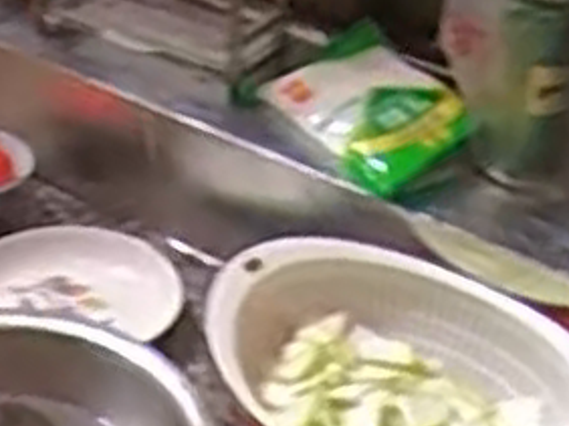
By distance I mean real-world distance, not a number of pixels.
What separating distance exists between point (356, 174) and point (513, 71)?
0.467ft

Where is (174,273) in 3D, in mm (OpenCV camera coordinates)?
(-86, 47, 1096)

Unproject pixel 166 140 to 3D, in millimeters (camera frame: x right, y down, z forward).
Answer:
(-99, -61, 1160)

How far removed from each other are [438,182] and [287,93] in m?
0.145

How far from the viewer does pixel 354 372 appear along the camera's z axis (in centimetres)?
95.3

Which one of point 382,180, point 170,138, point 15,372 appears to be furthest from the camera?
point 170,138

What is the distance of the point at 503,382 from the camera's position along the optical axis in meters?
0.989

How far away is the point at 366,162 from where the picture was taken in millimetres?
1044

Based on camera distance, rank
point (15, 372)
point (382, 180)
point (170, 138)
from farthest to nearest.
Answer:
point (170, 138) > point (382, 180) > point (15, 372)

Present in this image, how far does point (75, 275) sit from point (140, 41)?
0.707 feet

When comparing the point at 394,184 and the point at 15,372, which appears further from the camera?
the point at 394,184

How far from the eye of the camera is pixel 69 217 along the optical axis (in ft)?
3.850

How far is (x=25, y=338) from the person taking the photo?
3.108ft

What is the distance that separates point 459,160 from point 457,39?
0.101 metres

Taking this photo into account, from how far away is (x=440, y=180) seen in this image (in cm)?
105.5

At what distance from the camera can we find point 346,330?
3.273 ft

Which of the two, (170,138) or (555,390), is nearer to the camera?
(555,390)

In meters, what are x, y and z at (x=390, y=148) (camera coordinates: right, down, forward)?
(0.081, -0.050, 1.060)

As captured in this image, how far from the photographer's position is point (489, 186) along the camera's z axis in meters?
1.054

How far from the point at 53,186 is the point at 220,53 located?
20.3 cm

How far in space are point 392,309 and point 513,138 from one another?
0.158 m

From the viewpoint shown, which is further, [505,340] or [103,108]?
[103,108]

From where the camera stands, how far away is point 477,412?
956mm
